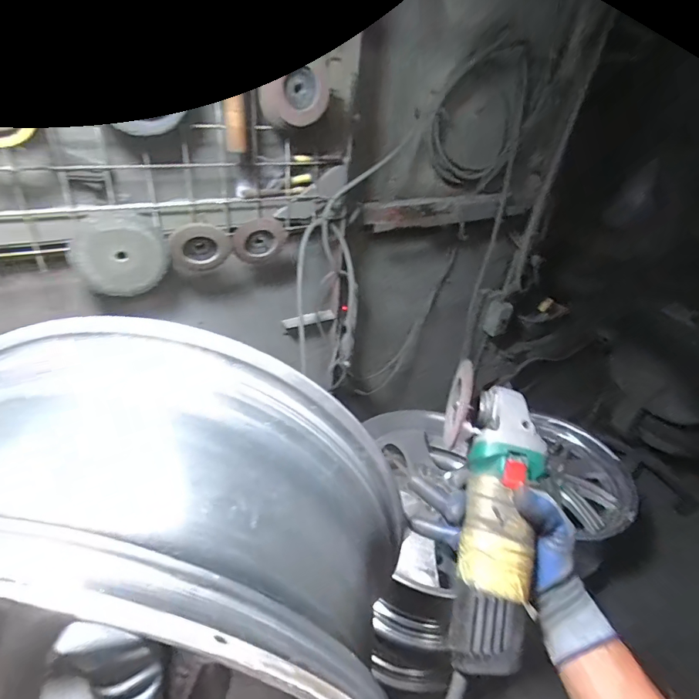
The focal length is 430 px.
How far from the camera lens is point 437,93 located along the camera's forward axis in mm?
830

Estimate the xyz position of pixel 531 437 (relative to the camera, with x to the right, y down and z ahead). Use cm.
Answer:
(17.3, 8.4, 40.9)

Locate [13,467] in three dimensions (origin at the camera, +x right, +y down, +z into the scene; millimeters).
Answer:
(-211, 74, 270)

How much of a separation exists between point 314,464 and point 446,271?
820 millimetres

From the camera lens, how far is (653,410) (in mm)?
1362

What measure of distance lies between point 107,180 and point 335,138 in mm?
350

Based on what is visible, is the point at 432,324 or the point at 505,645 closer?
the point at 505,645

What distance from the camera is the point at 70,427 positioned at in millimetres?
299

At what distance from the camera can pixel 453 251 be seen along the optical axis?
3.430 ft

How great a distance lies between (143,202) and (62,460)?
1.475 ft

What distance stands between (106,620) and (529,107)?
109.7cm

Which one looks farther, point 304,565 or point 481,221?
point 481,221

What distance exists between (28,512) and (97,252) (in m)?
0.455

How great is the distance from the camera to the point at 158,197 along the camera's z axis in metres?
0.620

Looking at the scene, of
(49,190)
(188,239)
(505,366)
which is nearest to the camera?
(49,190)

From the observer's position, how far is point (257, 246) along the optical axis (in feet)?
2.333

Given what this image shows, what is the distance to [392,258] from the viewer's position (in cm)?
103.8

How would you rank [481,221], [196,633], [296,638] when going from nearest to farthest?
[196,633] < [296,638] < [481,221]

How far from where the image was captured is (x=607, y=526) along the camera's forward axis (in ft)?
3.580

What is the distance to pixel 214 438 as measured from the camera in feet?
1.063

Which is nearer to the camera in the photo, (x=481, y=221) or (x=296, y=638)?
(x=296, y=638)

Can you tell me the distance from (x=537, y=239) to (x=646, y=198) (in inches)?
21.89

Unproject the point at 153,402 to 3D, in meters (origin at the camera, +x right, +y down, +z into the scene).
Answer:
(-0.148, 0.040, 0.326)
